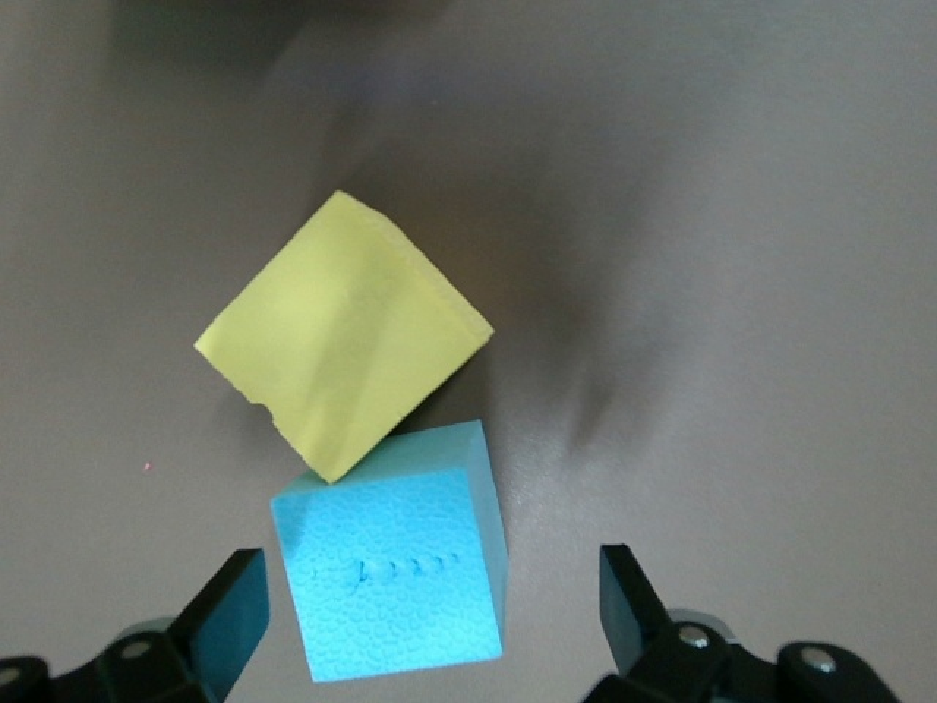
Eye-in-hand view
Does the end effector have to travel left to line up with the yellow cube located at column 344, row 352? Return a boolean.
True
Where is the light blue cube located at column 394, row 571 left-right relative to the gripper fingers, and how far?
1.2 centimetres to the left
